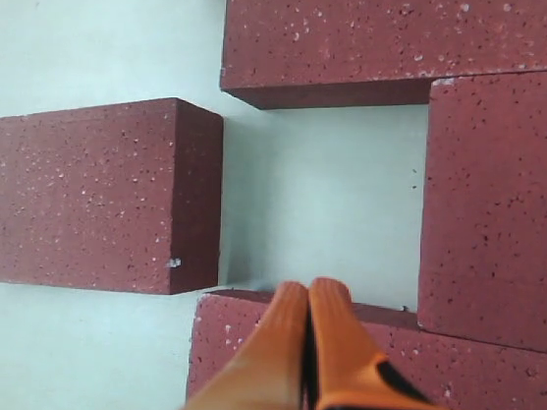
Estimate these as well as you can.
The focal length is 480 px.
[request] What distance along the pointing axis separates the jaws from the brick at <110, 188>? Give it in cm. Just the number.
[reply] 18.5
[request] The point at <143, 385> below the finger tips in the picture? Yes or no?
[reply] yes
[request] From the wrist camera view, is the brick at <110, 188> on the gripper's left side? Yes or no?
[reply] yes
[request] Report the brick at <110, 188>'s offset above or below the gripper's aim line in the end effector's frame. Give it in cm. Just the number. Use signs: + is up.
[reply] -3.4
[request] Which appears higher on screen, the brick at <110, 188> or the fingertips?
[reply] the brick at <110, 188>
